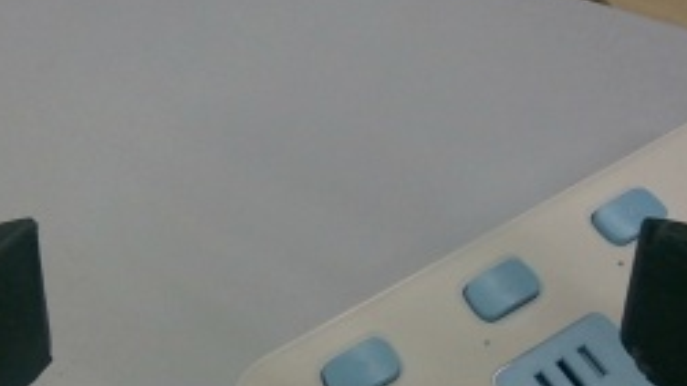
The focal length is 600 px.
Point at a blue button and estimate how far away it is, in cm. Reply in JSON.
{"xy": [502, 291], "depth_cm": 15.0}
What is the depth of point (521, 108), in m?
0.222
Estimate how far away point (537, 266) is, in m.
0.155
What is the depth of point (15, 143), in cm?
24.0
